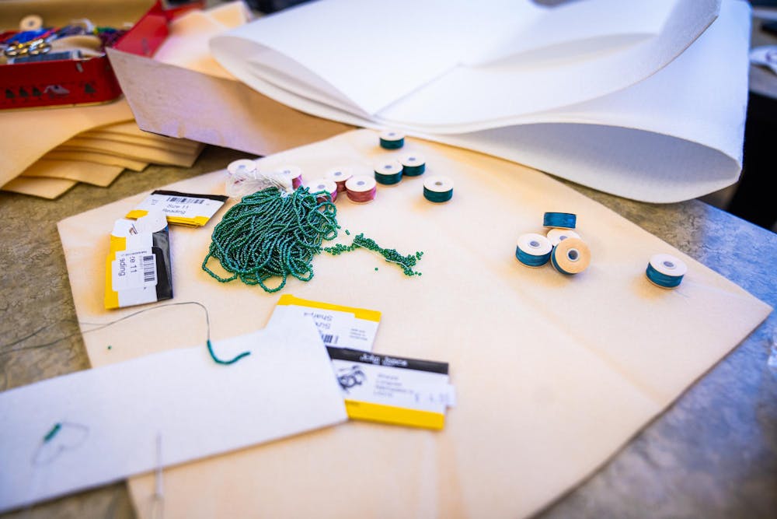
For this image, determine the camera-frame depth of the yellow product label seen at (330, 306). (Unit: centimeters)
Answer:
26.0 cm.
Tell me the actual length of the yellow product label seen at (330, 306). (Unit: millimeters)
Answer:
50 mm.
